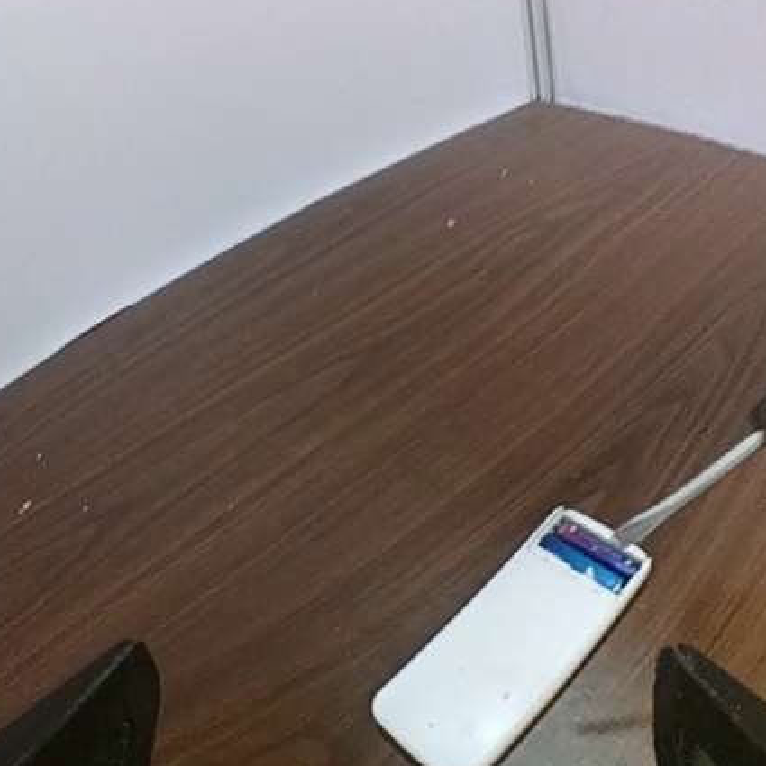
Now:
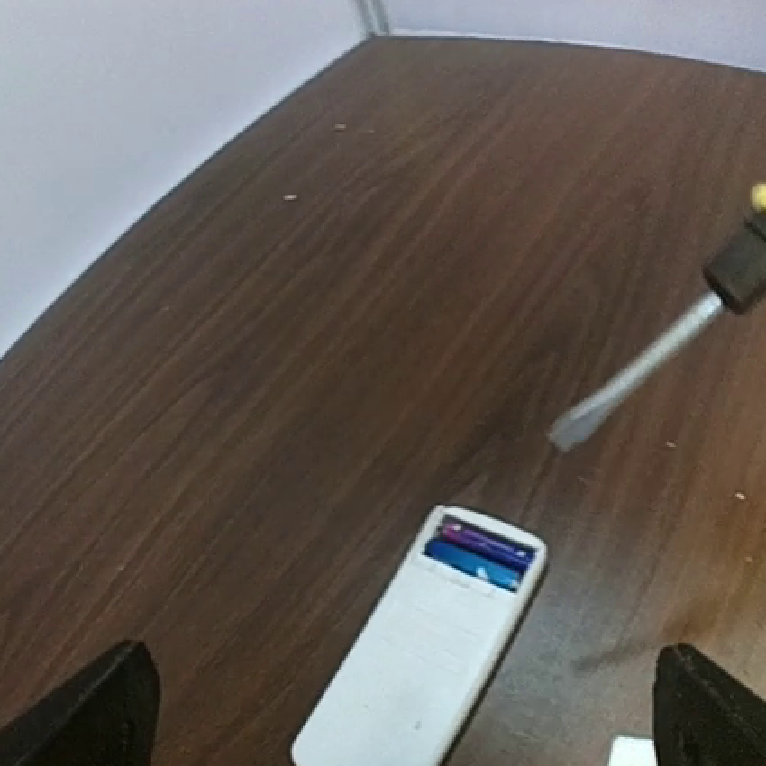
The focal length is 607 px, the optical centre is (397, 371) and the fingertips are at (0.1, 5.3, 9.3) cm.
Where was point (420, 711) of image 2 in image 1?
[511, 683]
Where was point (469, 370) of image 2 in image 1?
[601, 401]
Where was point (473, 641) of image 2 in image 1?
[571, 629]
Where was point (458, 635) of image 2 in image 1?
[559, 621]
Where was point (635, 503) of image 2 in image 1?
[731, 544]
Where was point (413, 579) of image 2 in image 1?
[526, 564]
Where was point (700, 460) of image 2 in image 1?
out of view
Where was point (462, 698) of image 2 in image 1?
[551, 679]
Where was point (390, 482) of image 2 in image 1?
[514, 481]
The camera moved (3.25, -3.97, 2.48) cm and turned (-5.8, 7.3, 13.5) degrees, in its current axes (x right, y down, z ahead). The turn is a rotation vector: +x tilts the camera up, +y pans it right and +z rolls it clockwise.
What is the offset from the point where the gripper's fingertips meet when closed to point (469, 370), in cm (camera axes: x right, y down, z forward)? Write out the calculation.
Match in image 1: (601, 401)
Lens distortion: small
Corrected for the turn = (601, 401) rotated by (5.8, -7.3, -13.5) degrees = (513, 302)
Disparity in y = 302 - 370 = -68 px
Pixels from centre = 302 - 371 = -69 px
Depth = (focal length · move down - pixels from centre · move ahead) / disparity = (607 · (-3.97) - (-69) · 2.48) / (-68) = (-2409.79 - (-171.12)) / (-68) = -2238.67 / (-68) = 32.9 cm
Right of the camera = (x - centre x) · depth / focal length = (469 - 397) · 32.9 / 607 = 3.9 cm
Down from the camera = (y - centre y) · depth / focal length = (370 - 371) · 32.9 / 607 = -0.1 cm
From the fingertips = (right, down, depth) - fingertips = (3.9, -0.1, 32.9) - (0.1, 5.3, 9.3) = (3.8, -5.4, 23.6) cm
If I closed now, would that point be between the fingertips? no
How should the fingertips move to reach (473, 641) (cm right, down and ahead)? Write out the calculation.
Match in image 1: (571, 629)
Lens distortion: noticeable, but triangulation still works here
Corrected for the turn = (571, 629) rotated by (5.8, -7.3, -13.5) degrees = (531, 517)
Disparity in y = 517 - 641 = -124 px
Pixels from centre = 517 - 371 = 146 px
Depth = (focal length · move down - pixels from centre · move ahead) / disparity = (607 · (-3.97) - 146 · 2.48) / (-124) = (-2409.79 - 362.08) / (-124) = -2771.87 / (-124) = 22.4 cm
Right of the camera ≈ 3.0 cm
Down from the camera ≈ 10.7 cm
From the fingertips = (right, down, depth) - fingertips = (3.0, 10.7, 22.4) - (0.1, 5.3, 9.3) = (2.9, 5.4, 13.1) cm
If I closed now, would that point be between the fingertips? no
